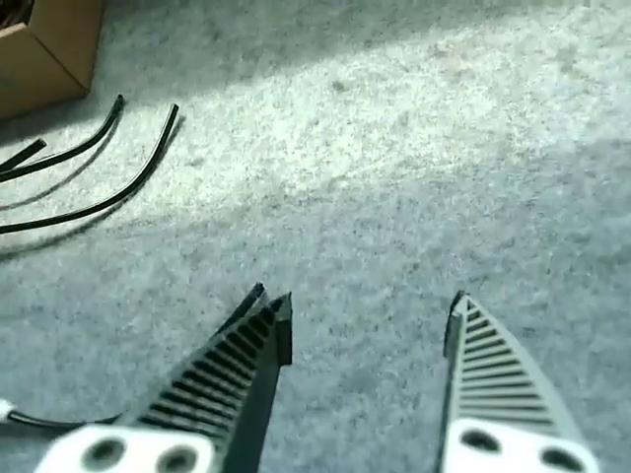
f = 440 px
In this photo, of point (428, 274) and point (517, 357), the one closer to the camera is point (517, 357).
Point (277, 42) and point (517, 357) are 223 mm apart.
The distance between the lens and point (277, 42) is 258 mm.
The distance between the lens and point (94, 416) is 187 mm.
Between point (428, 274) and point (94, 416), the distance is 150 mm.
Of point (523, 198) and point (236, 395), the camera is closer to point (236, 395).
Point (53, 79) sits 270 mm from the camera.
